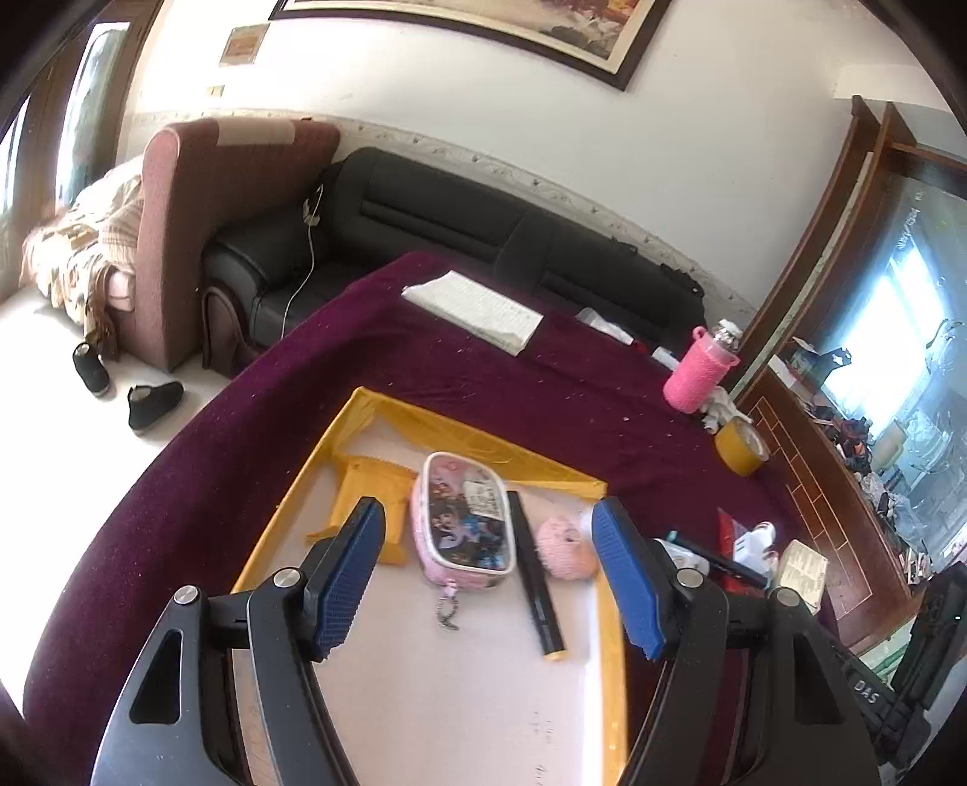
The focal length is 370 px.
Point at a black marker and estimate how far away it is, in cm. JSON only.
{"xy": [535, 575], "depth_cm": 23.8}
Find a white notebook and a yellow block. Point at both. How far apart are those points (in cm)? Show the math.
White notebook: at (475, 309), depth ≈ 54.2 cm
Yellow block: at (393, 482), depth ≈ 23.8 cm
Offset across the image ≈ 20.4 cm
Depth offset = 54.2 − 23.8 = 30.4 cm
Total distance = √(offset across the image² + depth offset²) = √(20.4² + 30.4²) = 36.6 cm
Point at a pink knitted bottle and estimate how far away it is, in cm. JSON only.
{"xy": [698, 372], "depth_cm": 55.3}
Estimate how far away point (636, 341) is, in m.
1.424
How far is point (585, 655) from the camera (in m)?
0.208
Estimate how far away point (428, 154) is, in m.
1.349
